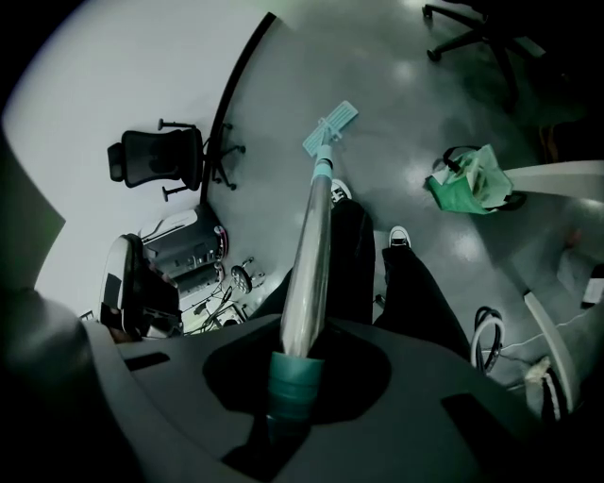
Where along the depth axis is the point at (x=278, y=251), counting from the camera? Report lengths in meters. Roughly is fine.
Roughly 1.24 meters from the viewpoint.

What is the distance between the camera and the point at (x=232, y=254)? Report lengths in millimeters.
The depth is 1876 millimeters.

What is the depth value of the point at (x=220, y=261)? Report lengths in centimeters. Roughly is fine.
223 centimeters.

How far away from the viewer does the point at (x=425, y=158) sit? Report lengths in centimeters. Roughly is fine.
47 centimeters or so.

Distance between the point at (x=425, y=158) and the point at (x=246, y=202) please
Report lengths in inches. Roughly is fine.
The distance is about 54 inches.

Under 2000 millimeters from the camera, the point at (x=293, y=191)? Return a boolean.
true

